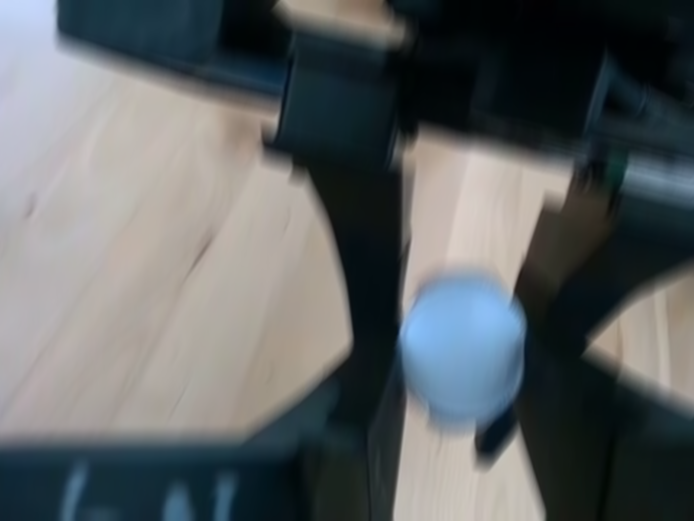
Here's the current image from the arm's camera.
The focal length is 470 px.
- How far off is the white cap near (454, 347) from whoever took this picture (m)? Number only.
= 0.090
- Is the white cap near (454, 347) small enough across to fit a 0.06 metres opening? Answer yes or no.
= Yes.
